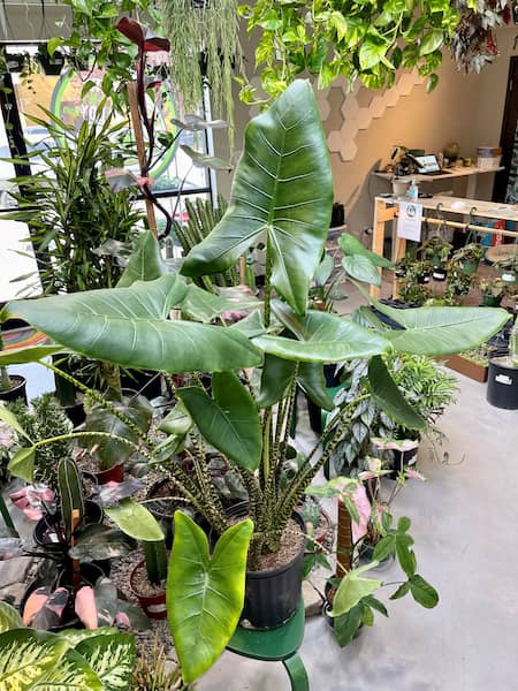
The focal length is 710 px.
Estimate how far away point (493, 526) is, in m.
2.65
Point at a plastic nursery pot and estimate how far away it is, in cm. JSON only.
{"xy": [272, 587], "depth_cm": 177.0}
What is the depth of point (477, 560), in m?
2.48
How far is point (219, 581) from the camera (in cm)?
147.9
